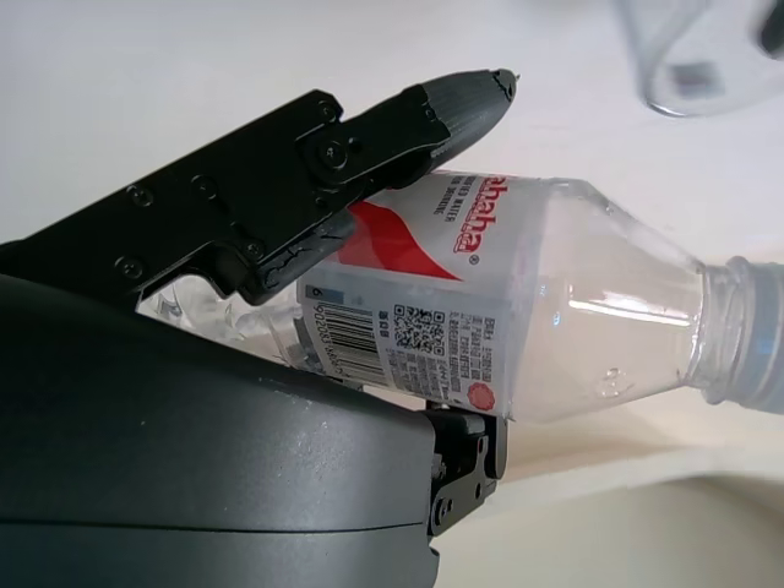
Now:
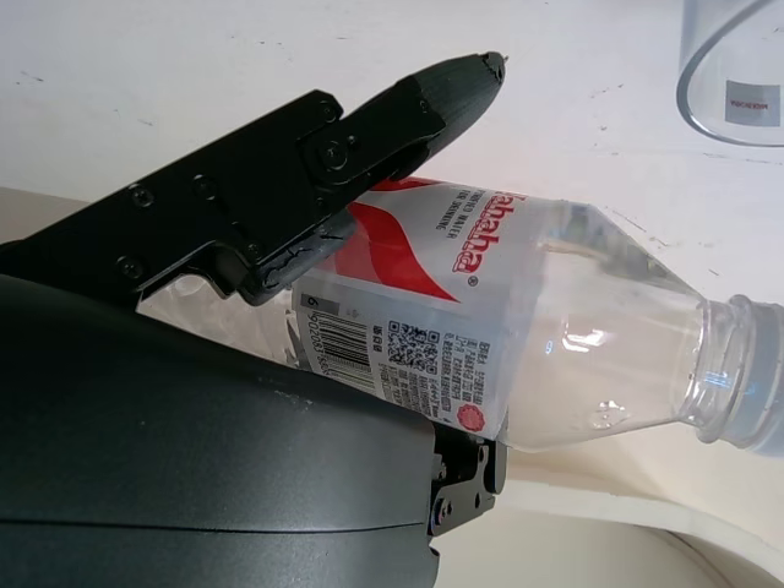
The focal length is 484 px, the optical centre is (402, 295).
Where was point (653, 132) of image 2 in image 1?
[611, 121]
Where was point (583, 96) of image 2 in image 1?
[546, 104]
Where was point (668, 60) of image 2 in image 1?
[616, 58]
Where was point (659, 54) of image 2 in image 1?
[608, 54]
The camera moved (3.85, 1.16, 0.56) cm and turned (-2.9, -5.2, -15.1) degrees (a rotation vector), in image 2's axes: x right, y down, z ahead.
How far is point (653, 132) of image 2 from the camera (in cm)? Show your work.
In image 1: (611, 121)
Lens distortion: small
With the camera's turn undone = (611, 121) rotated by (2.9, 5.2, 15.1) degrees = (714, 155)
Shift in x = 714 - 653 = 61 px
Pixels from centre = 714 - 402 = 312 px
Depth = (focal length * move right - pixels from centre * move ahead) / shift = (484 * 3.85 - 312 * 0.56) / 61 = (1863.4 - 174.72) / 61 = 1688.68 / 61 = 27.7 cm
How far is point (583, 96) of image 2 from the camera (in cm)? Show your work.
In image 1: (546, 104)
Lens distortion: small
With the camera's turn undone = (546, 104) rotated by (2.9, 5.2, 15.1) degrees = (650, 121)
Shift in x = 650 - 583 = 67 px
Pixels from centre = 650 - 402 = 248 px
Depth = (focal length * move right - pixels from centre * move ahead) / shift = (484 * 3.85 - 248 * 0.56) / 67 = (1863.4 - 138.88) / 67 = 1724.52 / 67 = 25.7 cm
